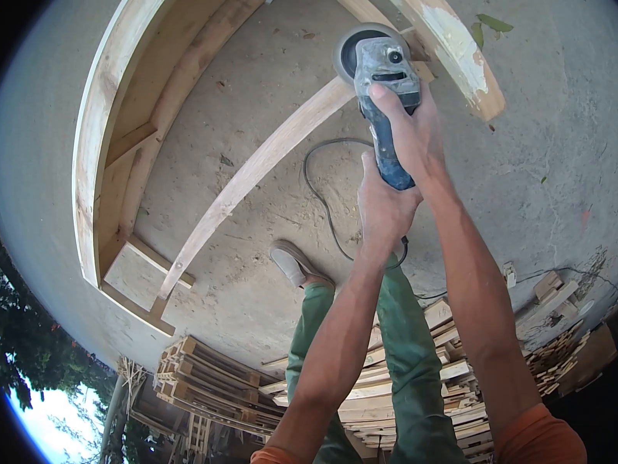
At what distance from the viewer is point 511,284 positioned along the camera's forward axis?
25.53 inches

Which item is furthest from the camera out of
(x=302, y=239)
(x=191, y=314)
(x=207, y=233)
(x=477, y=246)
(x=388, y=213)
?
(x=191, y=314)

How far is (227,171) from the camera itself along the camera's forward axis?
621 millimetres

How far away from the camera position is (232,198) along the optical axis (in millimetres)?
463

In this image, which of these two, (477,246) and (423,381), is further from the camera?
(423,381)

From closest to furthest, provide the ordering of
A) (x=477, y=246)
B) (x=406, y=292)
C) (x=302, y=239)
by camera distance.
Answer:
1. (x=477, y=246)
2. (x=406, y=292)
3. (x=302, y=239)

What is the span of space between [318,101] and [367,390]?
126.8 cm

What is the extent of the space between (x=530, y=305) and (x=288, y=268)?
1.295 m

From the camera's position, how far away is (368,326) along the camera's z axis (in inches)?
11.36

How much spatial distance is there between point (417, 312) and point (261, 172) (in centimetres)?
41.7

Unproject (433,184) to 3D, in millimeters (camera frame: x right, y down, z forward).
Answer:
(135, -53, 232)

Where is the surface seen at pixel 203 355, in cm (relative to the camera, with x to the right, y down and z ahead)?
(-78.5, 87.4, 142.7)

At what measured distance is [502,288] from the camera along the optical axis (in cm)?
21.0

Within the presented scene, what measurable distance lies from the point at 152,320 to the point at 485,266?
1032mm

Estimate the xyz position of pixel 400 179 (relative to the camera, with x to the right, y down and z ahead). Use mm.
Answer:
(116, -68, 282)

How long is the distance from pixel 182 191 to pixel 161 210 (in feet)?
0.519

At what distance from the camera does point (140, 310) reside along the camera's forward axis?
2.337 feet

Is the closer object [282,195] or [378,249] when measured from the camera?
[378,249]

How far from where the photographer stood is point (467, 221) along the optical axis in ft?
0.738

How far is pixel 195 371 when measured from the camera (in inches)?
51.17

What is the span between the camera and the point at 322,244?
73.6 centimetres

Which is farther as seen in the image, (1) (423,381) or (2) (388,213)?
(1) (423,381)

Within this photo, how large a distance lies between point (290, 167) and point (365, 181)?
33.1 cm
